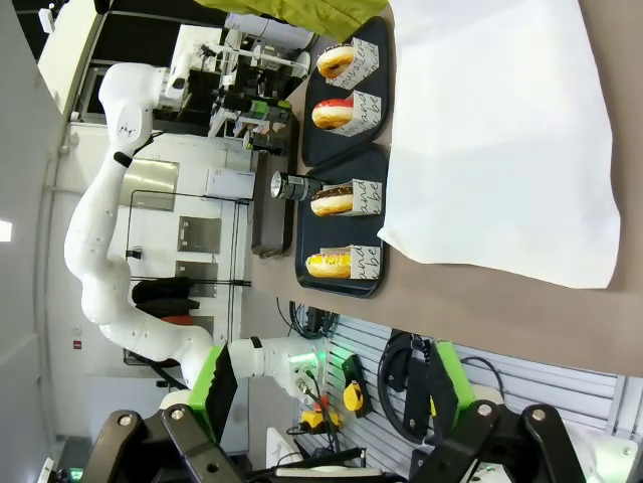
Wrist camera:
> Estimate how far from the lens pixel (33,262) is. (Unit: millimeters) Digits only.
2813
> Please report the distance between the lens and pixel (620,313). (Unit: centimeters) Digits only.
23.2
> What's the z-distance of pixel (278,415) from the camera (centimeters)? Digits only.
300.8
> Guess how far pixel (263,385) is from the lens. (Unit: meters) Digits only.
3.413
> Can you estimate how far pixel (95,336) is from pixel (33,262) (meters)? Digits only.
1.040
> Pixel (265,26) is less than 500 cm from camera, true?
Yes
